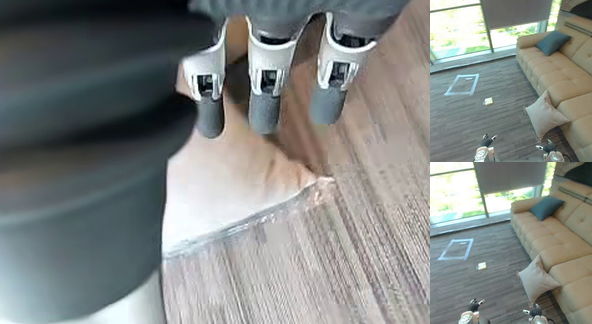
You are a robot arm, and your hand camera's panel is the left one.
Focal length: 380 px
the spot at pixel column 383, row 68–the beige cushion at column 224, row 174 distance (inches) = 12
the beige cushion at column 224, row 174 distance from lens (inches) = 23
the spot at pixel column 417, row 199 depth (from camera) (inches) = 21
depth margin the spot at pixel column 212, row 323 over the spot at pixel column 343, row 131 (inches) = 4
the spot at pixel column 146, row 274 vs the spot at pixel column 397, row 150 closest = spot at pixel column 146, row 274
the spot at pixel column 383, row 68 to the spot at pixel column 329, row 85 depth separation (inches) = 17
